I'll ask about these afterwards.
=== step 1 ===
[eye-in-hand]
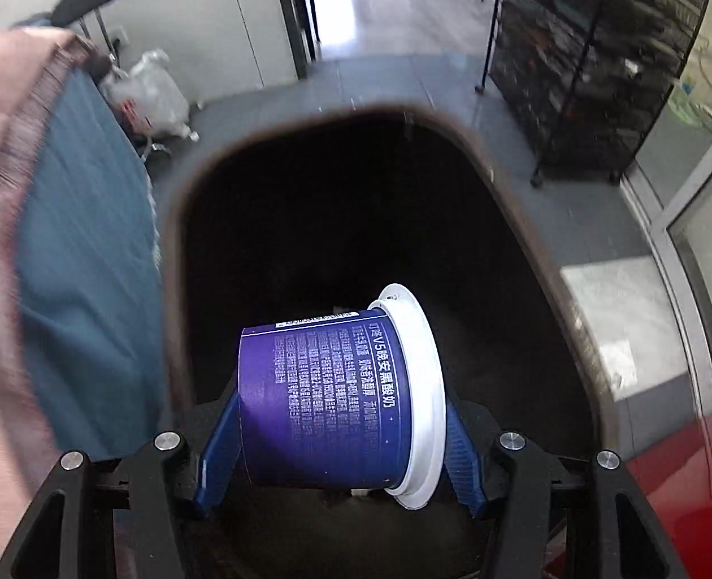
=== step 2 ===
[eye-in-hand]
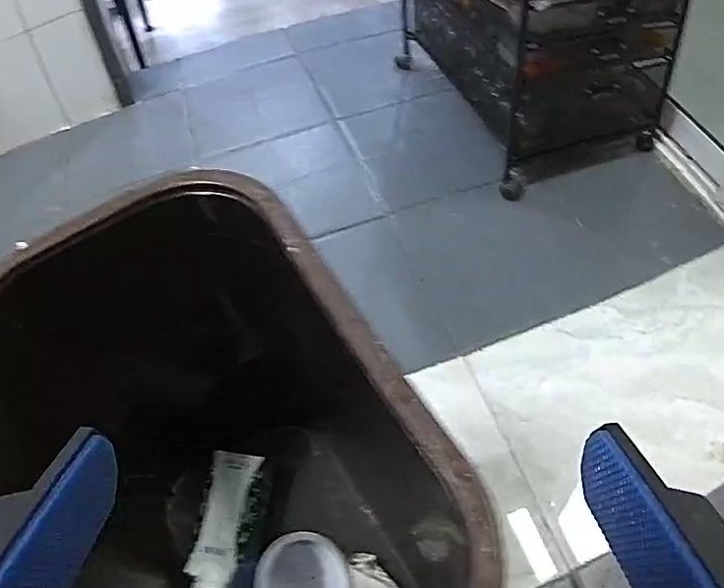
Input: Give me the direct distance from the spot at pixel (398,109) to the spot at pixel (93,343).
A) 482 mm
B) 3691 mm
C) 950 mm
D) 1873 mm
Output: C
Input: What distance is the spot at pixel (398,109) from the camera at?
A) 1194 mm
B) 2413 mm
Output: A
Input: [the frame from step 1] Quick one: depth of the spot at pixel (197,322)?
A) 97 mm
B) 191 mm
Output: B
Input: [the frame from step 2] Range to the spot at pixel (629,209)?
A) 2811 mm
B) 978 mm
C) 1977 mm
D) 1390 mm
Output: B
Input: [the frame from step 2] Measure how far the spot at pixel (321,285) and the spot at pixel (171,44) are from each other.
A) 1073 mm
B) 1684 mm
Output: B
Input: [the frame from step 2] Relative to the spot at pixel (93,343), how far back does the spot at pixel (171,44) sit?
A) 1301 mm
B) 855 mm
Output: A
